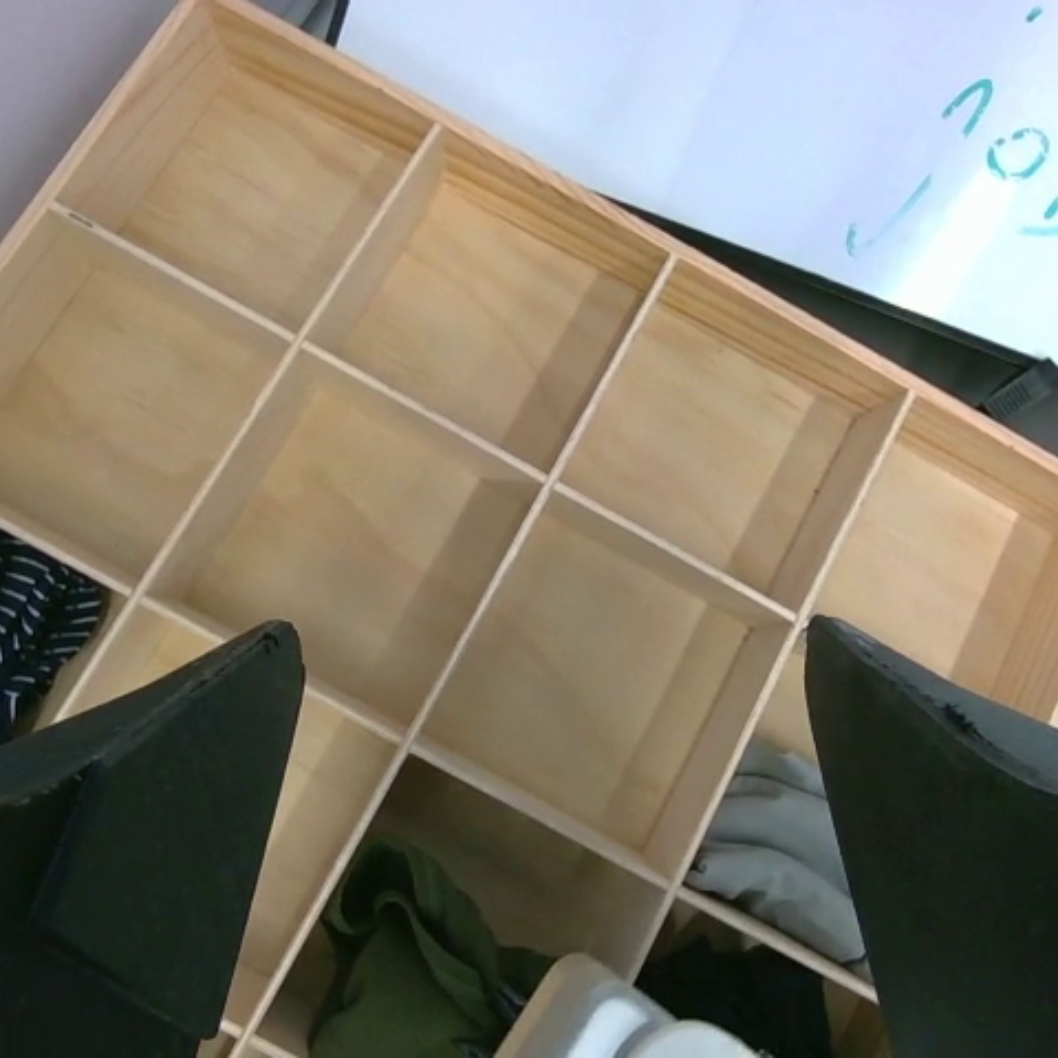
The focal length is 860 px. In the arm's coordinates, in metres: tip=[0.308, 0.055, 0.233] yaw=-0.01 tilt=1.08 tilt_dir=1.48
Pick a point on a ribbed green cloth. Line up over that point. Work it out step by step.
Ribbed green cloth: at (426, 986)
Spot straight below the gripper: (481, 679)
Error right in the image ~ -0.020 m
Error up in the image ~ -0.105 m
Image right, in the arm's axes = (cos(yaw), sin(yaw)) = (cos(-0.01), sin(-0.01)) = (1.000, -0.010)
Image up, in the arm's axes = (-sin(yaw), cos(yaw)) = (0.010, 1.000)
Move = error right * image right + error up * image up = -0.020 * (1.000, -0.010) + (-0.105) * (0.010, 1.000) = (-0.021, -0.105) m
Target = tip + move = (0.308, 0.055) + (-0.021, -0.105) = (0.287, -0.050) m
Distance to move = sqrt((-0.021)**2 + (-0.105)**2) = 0.107 m
Lined up to begin with (within 0.02 m)? 0.107 >= 0.02, so no
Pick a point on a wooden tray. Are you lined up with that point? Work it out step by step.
Wooden tray: at (303, 358)
Spot straight below the gripper: (481, 679)
Error right in the image ~ -0.073 m
Error up in the image ~ 0.122 m
Image right, in the arm's axes = (cos(yaw), sin(yaw)) = (cos(-0.01), sin(-0.01)) = (1.000, -0.010)
Image up, in the arm's axes = (-sin(yaw), cos(yaw)) = (0.010, 1.000)
Move = error right * image right + error up * image up = -0.073 * (1.000, -0.010) + 0.122 * (0.010, 1.000) = (-0.072, 0.123) m
Target = tip + move = (0.308, 0.055) + (-0.072, 0.123) = (0.236, 0.178) m
Distance to move = sqrt((-0.072)**2 + 0.123**2) = 0.143 m
Lined up (within 0.02 m)? 0.143 >= 0.02, so no
